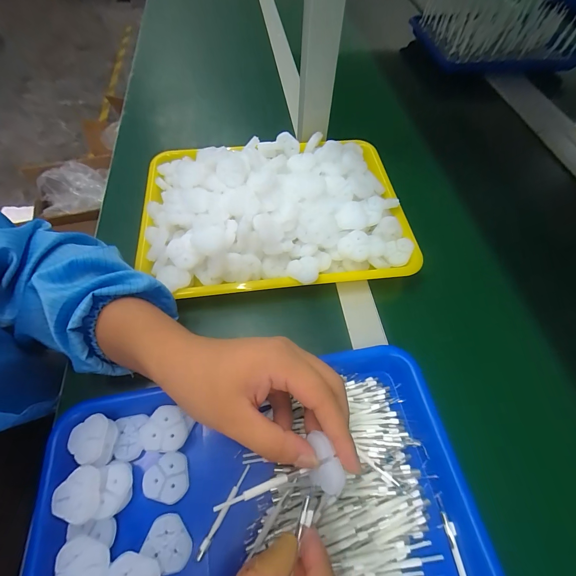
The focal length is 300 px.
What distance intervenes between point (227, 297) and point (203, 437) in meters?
0.14

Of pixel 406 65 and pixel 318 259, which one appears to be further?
pixel 406 65

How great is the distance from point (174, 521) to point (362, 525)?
0.15 meters

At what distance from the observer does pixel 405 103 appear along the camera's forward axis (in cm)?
85.7

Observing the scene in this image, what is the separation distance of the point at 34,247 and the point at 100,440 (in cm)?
18.2

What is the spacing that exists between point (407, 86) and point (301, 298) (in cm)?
84.5

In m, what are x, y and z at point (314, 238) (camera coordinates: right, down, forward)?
(0.030, -0.057, 0.346)

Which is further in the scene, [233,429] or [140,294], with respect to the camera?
[140,294]

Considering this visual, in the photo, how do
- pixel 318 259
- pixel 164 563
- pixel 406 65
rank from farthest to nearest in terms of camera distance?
pixel 406 65 > pixel 318 259 > pixel 164 563

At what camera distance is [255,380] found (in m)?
0.20

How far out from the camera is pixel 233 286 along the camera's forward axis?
33.0 cm

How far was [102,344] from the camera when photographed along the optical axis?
252 mm

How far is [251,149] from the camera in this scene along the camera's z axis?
1.274 ft

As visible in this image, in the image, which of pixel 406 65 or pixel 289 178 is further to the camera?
pixel 406 65

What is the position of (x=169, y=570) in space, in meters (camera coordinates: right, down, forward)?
(-0.088, 0.210, 0.222)

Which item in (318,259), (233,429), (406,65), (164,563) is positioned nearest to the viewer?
(233,429)

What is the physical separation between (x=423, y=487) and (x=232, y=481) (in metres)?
0.17

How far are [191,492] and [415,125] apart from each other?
99.1 centimetres

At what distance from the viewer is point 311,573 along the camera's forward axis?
6.29 inches

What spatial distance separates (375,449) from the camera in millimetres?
258

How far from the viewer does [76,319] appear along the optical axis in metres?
0.24

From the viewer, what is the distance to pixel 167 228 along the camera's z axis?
0.36 m

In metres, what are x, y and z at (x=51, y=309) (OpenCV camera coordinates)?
(-0.188, 0.017, 0.238)
